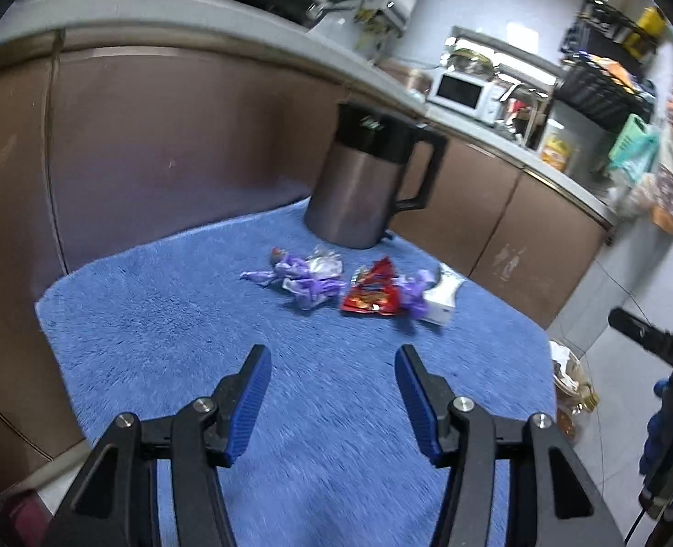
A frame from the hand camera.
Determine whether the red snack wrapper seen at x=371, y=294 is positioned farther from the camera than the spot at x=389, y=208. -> no
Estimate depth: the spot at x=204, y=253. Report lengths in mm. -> 354 millimetres
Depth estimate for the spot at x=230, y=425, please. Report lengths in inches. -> 2.7 inches
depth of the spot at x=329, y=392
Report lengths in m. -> 0.242 metres
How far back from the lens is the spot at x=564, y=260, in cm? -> 85.9 centimetres
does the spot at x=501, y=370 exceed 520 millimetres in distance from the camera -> no
